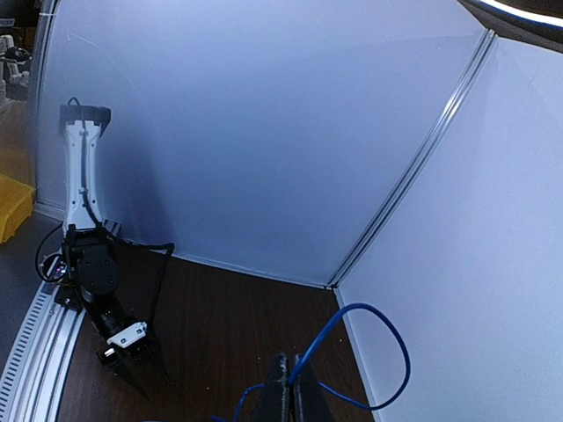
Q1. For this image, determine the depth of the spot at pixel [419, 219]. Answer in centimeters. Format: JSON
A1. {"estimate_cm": 75}

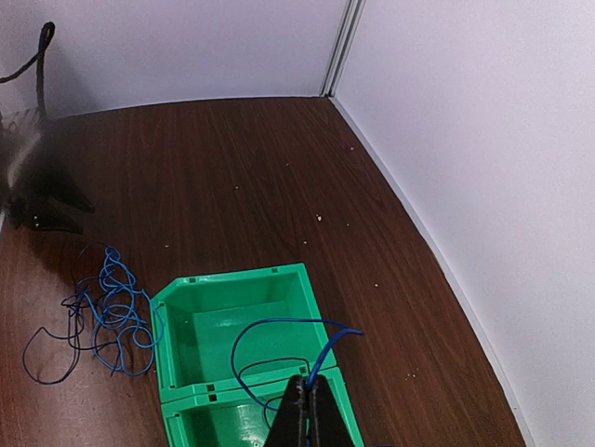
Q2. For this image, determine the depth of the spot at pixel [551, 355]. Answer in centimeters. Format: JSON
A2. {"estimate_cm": 32}

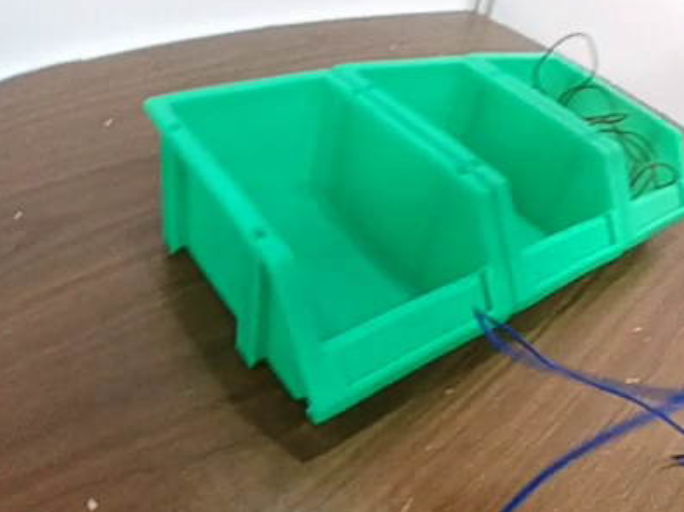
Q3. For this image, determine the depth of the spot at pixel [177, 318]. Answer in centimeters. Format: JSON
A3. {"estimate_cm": 29}

